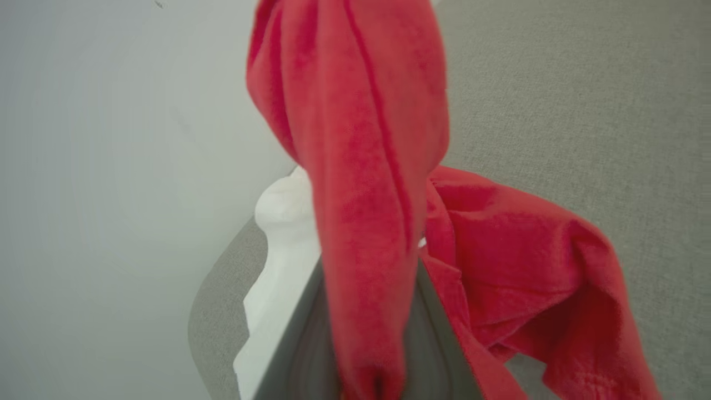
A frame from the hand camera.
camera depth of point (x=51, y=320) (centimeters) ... 31.3
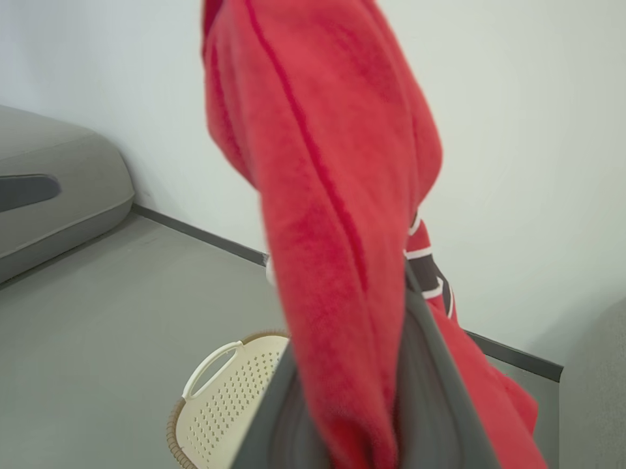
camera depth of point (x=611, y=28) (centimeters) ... 31.4
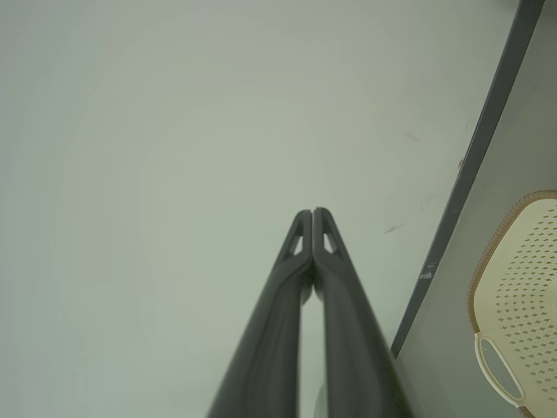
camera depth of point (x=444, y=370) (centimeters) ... 72.5
